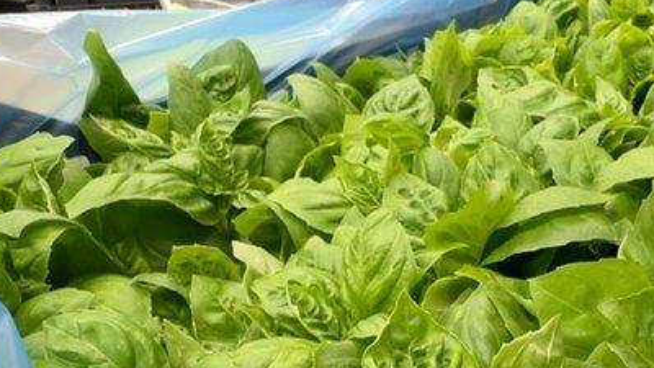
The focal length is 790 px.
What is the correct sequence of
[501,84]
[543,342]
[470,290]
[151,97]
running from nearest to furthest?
[543,342]
[470,290]
[501,84]
[151,97]

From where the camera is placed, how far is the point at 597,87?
0.59 meters

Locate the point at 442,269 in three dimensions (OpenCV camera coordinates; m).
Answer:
(0.06, 0.05, 0.43)

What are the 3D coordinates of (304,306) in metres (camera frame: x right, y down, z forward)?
(-0.01, 0.07, 0.42)

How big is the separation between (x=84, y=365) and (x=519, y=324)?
0.21m

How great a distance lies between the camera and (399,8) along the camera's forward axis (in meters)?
0.82

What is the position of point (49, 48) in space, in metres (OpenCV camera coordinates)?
(-0.23, -0.11, 0.74)

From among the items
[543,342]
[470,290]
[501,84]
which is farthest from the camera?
[501,84]

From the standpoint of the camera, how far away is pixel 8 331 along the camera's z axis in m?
0.34

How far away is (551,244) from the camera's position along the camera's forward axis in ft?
1.32

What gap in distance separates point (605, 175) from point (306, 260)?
0.18 m

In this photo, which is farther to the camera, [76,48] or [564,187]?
[76,48]

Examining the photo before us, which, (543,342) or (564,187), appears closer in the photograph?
(543,342)

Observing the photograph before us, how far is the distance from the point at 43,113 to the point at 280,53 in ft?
0.70

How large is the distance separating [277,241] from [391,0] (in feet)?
1.18

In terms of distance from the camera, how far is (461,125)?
603 mm

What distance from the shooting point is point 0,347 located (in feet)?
1.10

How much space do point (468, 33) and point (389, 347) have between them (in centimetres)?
51

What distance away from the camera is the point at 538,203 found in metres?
0.42

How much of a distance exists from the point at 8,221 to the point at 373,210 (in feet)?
0.71

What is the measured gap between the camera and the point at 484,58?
698 mm

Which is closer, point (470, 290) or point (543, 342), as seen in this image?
point (543, 342)

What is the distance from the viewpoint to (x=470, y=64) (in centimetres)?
68
